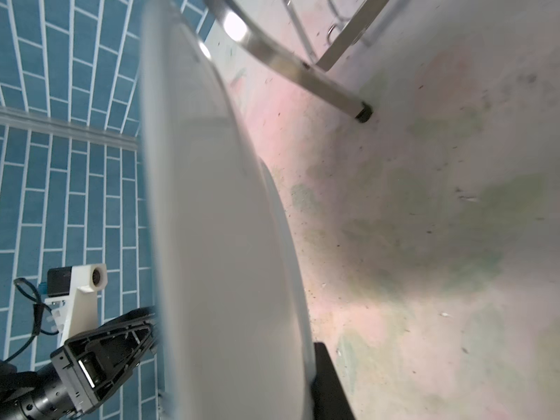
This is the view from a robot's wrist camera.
What's the z-distance of point (532, 68) from the camera?

13.5 centimetres

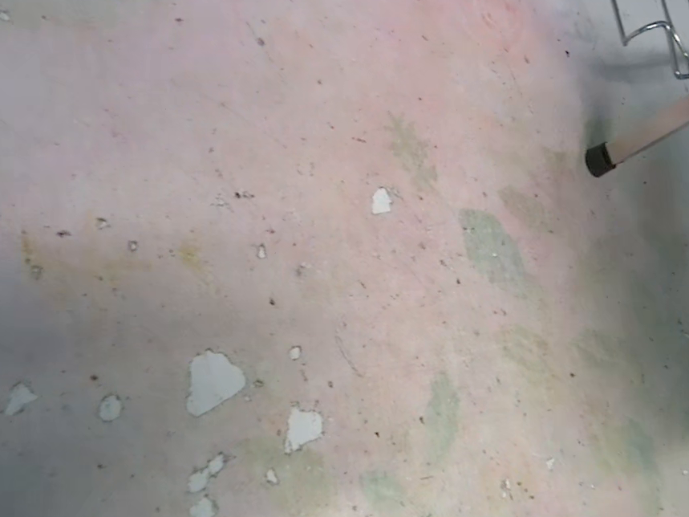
What's the z-distance of point (493, 514) from the camera?

21.5 centimetres

